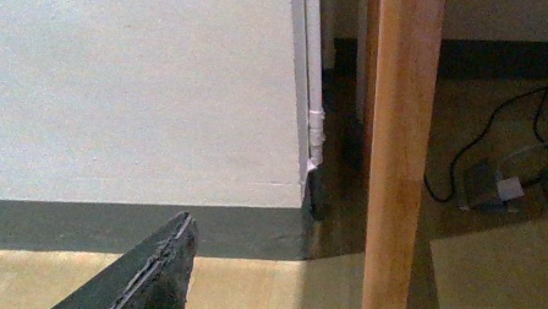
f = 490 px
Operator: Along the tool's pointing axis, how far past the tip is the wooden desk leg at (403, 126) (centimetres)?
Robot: 21.8cm
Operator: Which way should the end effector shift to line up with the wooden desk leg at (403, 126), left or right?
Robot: Right
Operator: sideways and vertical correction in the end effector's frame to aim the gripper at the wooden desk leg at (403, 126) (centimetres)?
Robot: Right 3.0cm, down 9.7cm
